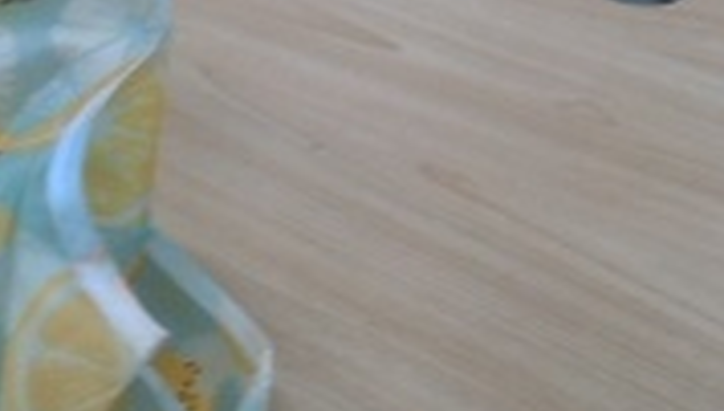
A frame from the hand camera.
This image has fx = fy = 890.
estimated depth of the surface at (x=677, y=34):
0.359 m
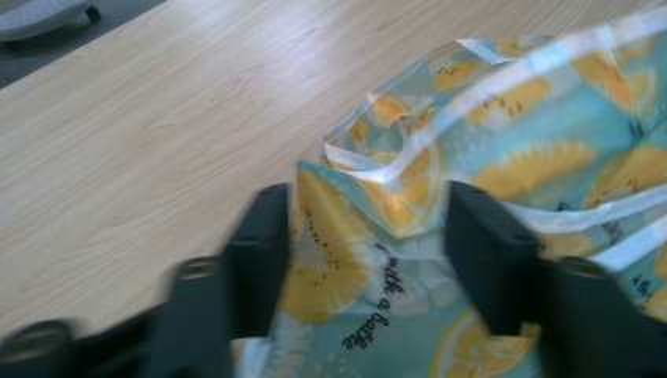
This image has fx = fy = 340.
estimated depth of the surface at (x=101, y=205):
0.256 m
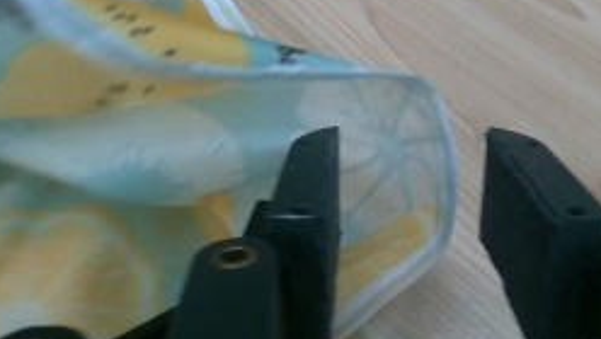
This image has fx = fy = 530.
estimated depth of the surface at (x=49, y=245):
0.129 m
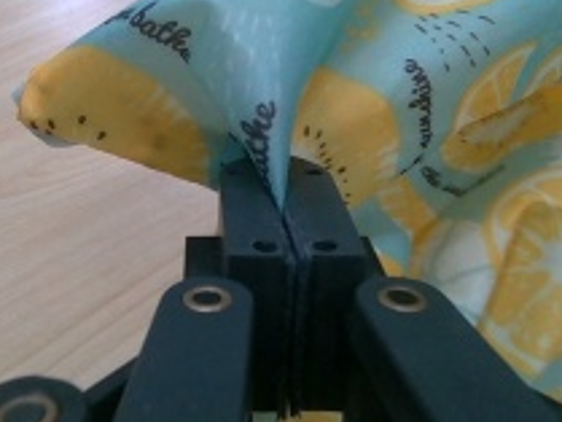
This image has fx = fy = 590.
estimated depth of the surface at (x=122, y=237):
0.284 m
